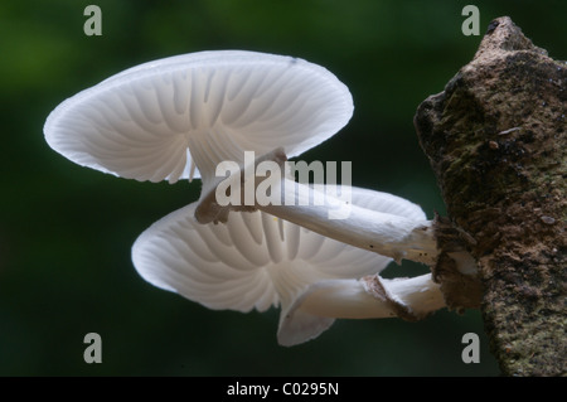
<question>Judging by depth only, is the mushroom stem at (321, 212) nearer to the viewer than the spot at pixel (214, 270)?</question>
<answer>Yes.</answer>
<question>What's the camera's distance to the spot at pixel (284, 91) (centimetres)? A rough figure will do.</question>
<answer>19 cm.</answer>
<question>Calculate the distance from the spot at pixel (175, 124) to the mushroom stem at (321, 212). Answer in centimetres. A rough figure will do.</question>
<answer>3 cm.</answer>
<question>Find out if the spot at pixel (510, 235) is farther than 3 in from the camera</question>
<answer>Yes.</answer>
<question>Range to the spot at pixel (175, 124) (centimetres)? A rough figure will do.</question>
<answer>19 cm.</answer>
